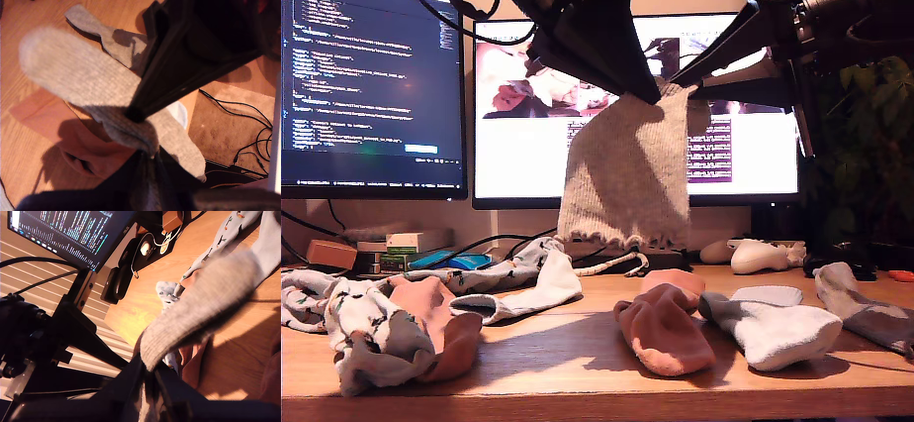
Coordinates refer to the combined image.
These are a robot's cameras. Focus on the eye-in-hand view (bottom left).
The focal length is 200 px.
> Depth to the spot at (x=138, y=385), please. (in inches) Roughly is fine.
4
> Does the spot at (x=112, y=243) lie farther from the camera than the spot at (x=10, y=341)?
yep
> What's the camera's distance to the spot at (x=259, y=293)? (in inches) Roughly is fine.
12
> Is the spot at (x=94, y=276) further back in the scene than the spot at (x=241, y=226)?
nope
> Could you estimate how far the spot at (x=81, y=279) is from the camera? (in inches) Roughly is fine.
8
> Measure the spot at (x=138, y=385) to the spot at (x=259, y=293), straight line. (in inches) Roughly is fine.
11
